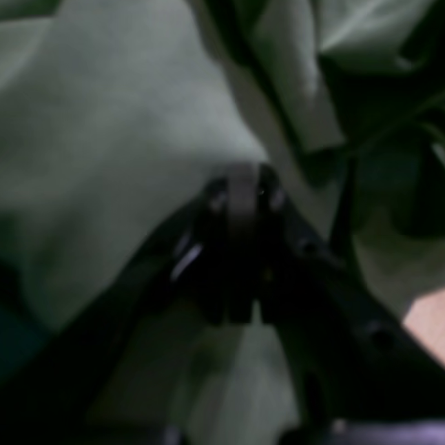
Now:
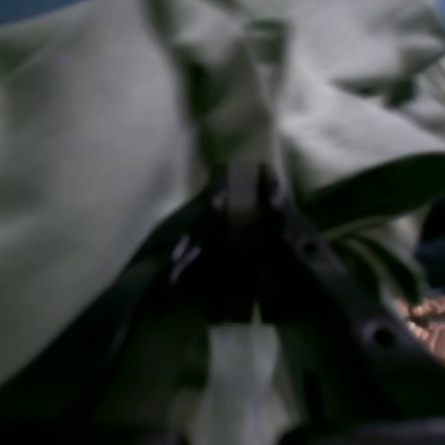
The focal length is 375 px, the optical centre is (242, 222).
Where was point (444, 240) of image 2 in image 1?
out of view
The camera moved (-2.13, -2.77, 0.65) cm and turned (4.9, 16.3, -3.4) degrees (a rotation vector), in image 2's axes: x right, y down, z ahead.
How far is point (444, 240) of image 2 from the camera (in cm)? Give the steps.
Match in image 1: out of view, so can't triangulate
Estimated depth ≈ 79.4 cm
